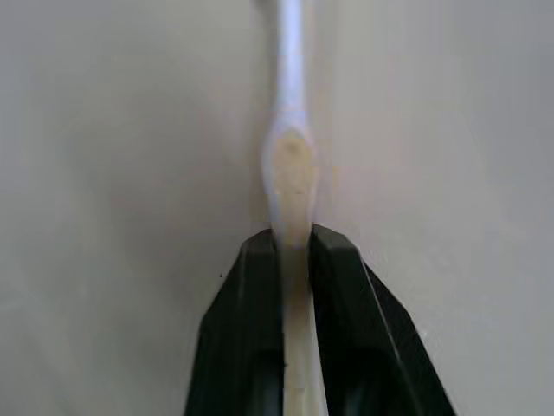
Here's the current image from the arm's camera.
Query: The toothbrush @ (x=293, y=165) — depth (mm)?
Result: 87 millimetres
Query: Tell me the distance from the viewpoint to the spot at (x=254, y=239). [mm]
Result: 76 millimetres
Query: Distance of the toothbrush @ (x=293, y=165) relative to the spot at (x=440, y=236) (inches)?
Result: 2.1 inches
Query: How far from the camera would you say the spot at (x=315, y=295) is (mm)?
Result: 77 millimetres
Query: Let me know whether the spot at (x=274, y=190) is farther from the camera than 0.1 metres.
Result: no
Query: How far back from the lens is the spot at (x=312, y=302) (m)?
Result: 0.088 metres
